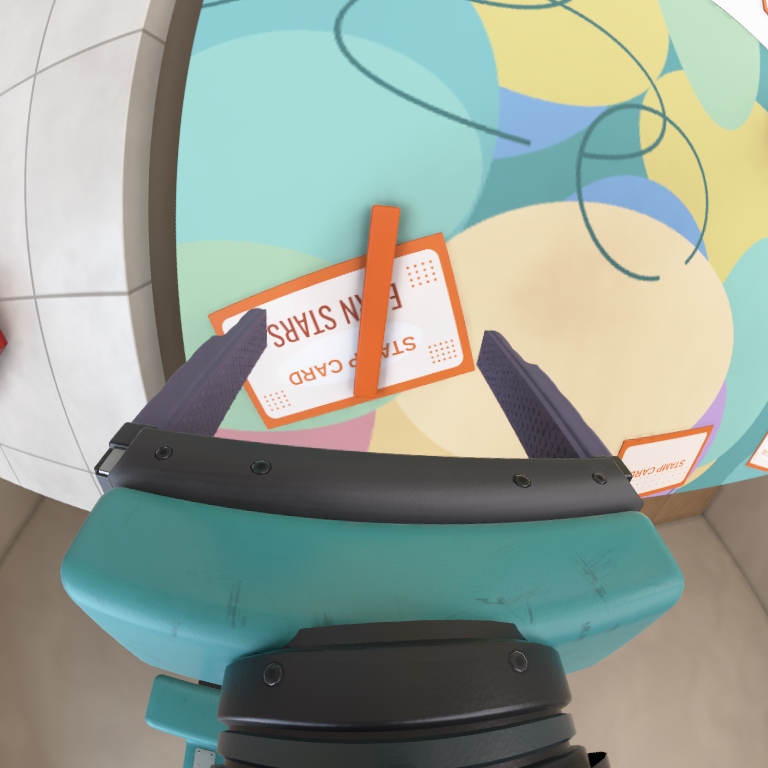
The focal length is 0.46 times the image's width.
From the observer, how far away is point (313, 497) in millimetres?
66

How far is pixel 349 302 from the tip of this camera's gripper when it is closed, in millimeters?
50

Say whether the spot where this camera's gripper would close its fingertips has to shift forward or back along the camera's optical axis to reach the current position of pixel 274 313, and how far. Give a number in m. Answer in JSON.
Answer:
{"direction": "forward", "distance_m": 0.037}

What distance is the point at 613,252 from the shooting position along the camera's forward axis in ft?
0.75

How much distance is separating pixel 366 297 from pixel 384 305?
13 mm

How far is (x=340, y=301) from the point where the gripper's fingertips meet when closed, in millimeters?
52

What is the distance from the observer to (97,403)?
0.902 ft

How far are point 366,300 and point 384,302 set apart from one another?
12mm

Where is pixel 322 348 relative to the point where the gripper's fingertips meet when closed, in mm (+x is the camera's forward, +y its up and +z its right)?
(52, -2, -40)

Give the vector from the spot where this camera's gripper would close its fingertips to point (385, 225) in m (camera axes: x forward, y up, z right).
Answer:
(0.001, 0.072, 0.006)

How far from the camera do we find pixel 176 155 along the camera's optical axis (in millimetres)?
272

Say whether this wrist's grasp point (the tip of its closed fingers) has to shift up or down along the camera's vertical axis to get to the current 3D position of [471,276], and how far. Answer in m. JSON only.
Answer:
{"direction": "up", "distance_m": 0.048}

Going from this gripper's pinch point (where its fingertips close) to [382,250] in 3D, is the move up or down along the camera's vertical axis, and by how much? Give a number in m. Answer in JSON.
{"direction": "up", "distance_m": 0.057}

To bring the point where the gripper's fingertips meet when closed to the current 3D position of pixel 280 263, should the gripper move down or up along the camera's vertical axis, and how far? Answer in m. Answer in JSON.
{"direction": "up", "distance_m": 0.055}

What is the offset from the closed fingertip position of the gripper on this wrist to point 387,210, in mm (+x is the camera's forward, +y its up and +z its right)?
(-3, 80, 7)

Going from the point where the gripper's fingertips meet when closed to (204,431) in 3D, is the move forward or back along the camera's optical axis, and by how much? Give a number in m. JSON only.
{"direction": "back", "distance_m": 0.088}

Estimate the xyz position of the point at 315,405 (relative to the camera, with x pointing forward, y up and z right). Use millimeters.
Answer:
(282, -17, -55)

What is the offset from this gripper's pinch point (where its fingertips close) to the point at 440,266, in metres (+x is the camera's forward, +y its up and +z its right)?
(0.025, 0.052, 0.044)

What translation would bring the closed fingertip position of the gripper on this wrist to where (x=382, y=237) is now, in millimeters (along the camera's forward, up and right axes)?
(5, 65, 4)

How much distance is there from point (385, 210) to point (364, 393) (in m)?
0.13
